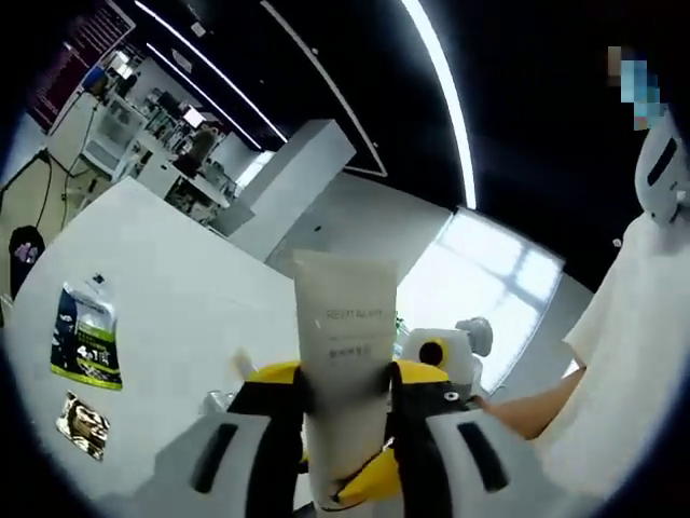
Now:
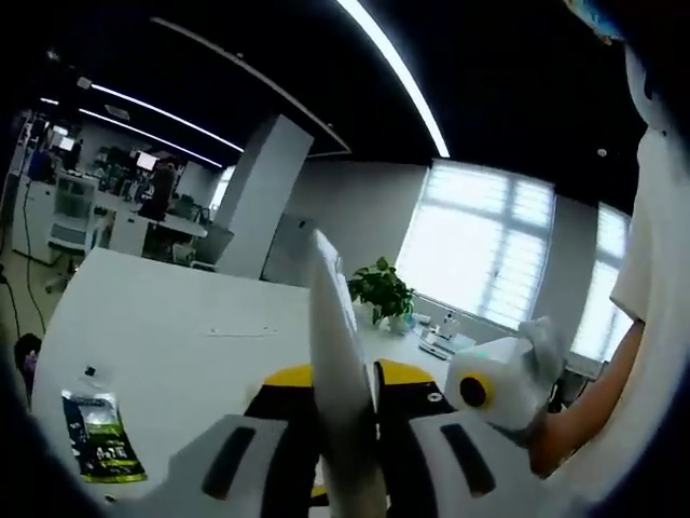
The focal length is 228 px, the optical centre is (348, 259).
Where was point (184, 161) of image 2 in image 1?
[228, 130]
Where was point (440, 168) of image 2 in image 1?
[462, 217]
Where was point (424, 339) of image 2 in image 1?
hidden
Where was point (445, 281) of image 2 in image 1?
[435, 323]
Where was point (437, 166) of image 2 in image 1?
[460, 214]
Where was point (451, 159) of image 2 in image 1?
[476, 211]
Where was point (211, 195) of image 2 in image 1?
[241, 172]
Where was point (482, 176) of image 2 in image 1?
[499, 235]
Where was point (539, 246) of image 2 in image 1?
[532, 317]
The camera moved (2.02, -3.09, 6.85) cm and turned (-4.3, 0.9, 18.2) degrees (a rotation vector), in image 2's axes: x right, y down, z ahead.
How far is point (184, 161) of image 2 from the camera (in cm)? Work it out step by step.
Match in image 1: (228, 130)
Lens distortion: too large to triangulate
Depth ≈ 405.1 cm
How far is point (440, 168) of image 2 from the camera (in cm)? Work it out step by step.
Match in image 1: (462, 217)
Lens distortion: too large to triangulate
Depth ≈ 272.7 cm
